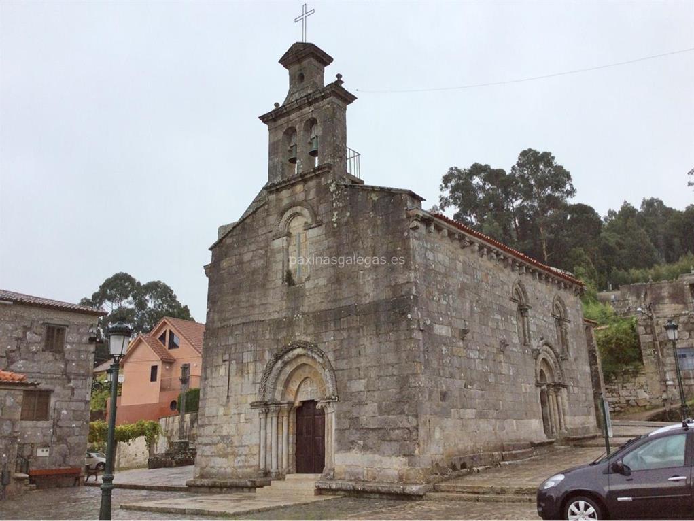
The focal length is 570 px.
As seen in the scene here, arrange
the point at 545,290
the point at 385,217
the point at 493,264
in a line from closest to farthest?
the point at 385,217, the point at 493,264, the point at 545,290

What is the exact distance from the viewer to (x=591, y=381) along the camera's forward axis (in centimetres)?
2342

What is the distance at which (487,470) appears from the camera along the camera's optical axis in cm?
1422

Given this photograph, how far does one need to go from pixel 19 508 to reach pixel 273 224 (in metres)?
9.78

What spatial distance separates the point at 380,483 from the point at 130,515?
5346 mm

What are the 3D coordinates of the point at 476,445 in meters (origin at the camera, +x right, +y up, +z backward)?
(3.26, -4.66, -14.44)

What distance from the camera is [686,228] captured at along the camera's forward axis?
2358 inches

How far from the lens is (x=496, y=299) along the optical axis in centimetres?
1731

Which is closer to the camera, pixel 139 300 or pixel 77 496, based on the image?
pixel 77 496

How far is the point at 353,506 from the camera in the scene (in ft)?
39.0

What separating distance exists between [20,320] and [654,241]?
6170cm

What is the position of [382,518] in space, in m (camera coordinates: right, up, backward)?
(0.60, -4.40, -9.76)

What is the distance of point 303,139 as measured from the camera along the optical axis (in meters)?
17.5

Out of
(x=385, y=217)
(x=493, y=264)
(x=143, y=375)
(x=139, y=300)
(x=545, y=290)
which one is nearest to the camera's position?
(x=385, y=217)

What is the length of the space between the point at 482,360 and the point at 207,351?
8356 mm

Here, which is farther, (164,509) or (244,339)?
(244,339)

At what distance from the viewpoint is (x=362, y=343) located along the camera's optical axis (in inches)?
559

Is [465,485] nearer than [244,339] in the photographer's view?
Yes

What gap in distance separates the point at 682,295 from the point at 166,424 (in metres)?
28.9

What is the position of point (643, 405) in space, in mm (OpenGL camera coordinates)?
(14702, -7198, -28382)

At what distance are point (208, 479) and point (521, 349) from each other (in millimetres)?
10249

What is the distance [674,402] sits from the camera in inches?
1055

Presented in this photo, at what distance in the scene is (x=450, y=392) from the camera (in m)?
14.0
